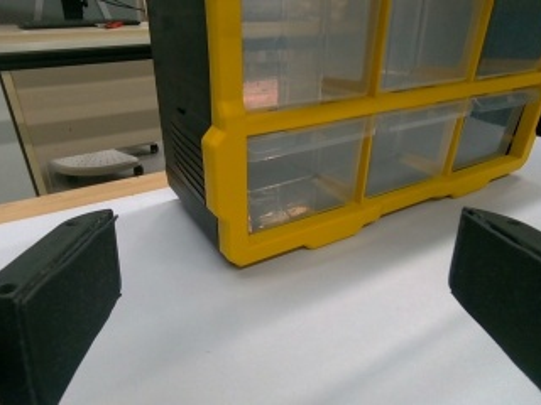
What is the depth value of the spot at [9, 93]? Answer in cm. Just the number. 109.9
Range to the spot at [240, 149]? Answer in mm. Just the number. 235
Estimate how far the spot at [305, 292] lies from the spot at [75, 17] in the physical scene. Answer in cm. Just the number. 170.4
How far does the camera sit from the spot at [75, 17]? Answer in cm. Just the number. 148.2
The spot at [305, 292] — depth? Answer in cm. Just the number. 27.1
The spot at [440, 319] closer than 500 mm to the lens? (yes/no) Yes
